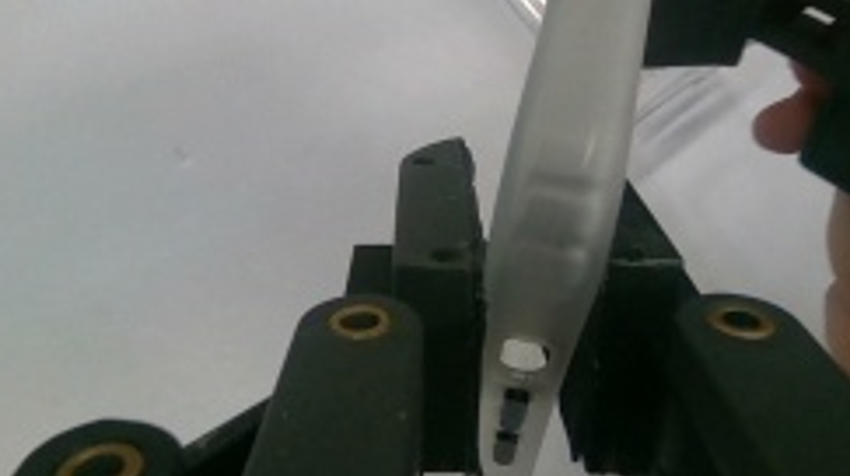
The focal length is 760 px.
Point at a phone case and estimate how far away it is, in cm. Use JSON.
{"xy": [575, 127], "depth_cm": 7.5}
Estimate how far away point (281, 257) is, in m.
0.243
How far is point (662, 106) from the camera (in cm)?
35.7
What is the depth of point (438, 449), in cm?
8.5
